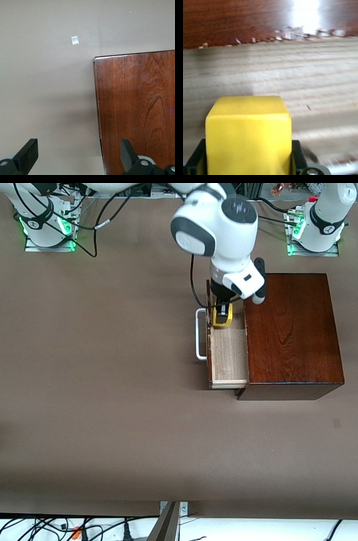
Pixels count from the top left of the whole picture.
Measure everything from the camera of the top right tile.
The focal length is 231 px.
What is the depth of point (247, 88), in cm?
24.3
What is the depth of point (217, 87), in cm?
23.9
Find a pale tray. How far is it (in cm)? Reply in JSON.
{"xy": [254, 80], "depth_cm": 24.3}
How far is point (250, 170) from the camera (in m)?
0.14
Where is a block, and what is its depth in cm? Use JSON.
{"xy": [248, 142], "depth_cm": 13.5}
